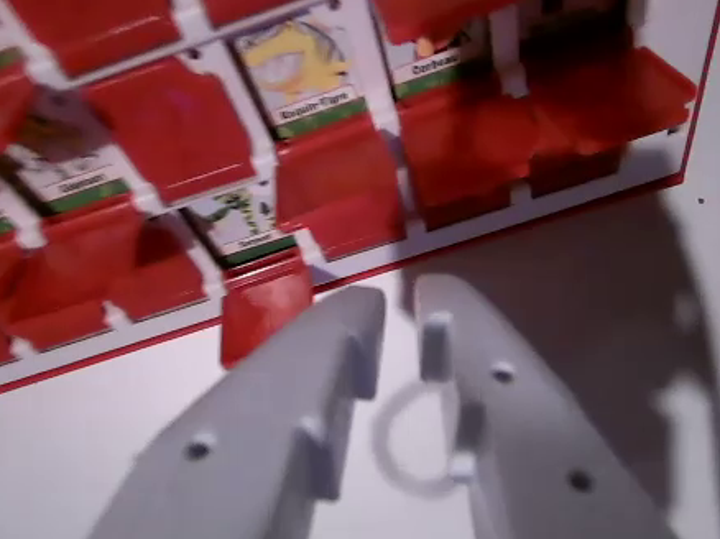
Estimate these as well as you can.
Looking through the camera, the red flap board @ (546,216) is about 17 cm away.
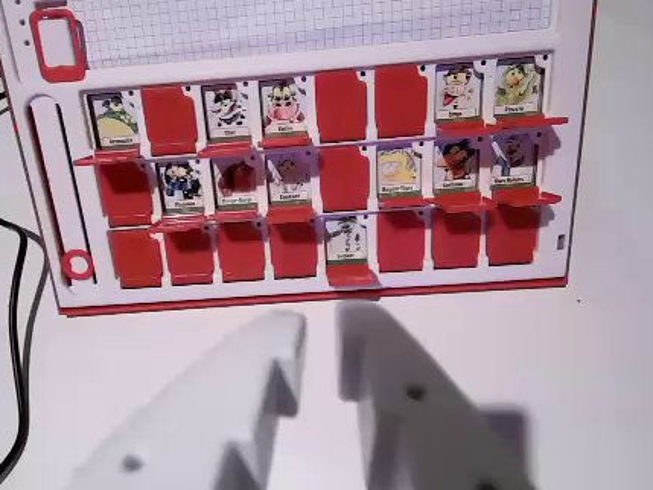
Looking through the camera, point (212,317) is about 32 cm away.
